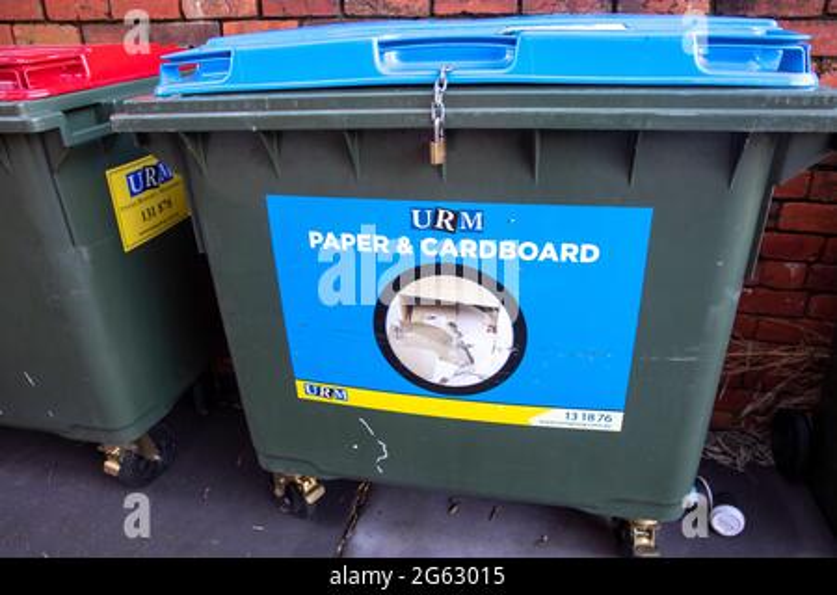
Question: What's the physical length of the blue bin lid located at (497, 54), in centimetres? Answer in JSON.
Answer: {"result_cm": 123.1}

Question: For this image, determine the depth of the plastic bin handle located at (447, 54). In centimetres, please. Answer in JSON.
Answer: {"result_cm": 185.8}

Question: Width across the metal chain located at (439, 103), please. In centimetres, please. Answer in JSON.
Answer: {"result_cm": 2.0}

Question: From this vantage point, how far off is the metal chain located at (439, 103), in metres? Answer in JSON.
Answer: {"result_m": 1.765}

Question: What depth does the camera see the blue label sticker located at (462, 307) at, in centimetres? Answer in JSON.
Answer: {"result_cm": 200.6}

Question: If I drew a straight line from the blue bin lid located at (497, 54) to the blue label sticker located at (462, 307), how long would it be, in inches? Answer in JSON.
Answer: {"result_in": 20.3}

